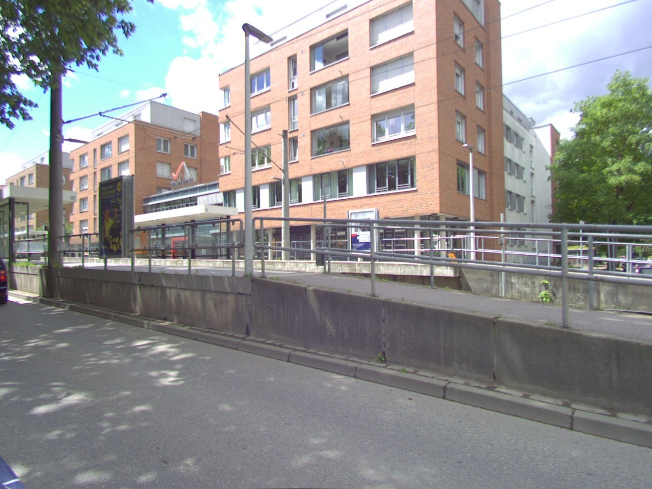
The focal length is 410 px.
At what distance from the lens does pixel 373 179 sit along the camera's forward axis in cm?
2427

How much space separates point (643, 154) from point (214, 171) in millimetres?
40903

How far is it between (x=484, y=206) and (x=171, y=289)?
23724mm

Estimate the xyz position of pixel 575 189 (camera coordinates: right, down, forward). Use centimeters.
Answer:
(1581, -339, 2688)

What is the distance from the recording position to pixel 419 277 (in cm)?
1406

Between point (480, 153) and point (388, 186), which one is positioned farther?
point (480, 153)

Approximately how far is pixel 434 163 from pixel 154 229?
16438mm

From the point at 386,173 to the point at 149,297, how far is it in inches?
701

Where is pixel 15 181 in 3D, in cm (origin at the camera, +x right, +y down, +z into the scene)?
(-5568, -1098, 6954)

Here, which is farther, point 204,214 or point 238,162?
point 238,162

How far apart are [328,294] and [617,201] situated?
90.7 feet

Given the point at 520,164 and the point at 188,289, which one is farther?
the point at 520,164

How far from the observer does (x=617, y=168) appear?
2626 centimetres

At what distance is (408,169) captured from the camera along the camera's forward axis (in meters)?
22.6

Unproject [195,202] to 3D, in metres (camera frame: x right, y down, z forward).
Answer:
(-12.18, -3.81, 37.23)

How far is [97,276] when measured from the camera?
31.4 ft

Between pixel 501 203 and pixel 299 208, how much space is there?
14068 millimetres

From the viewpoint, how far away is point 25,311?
10.0m

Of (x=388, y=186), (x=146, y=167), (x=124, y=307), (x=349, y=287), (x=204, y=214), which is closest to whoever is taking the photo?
(x=349, y=287)

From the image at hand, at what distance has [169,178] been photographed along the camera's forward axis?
45.2 meters

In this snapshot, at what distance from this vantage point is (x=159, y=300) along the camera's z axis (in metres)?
7.72

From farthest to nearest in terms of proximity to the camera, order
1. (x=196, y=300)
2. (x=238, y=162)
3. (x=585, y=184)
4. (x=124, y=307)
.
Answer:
(x=238, y=162) → (x=585, y=184) → (x=124, y=307) → (x=196, y=300)

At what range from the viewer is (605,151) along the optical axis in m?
30.9
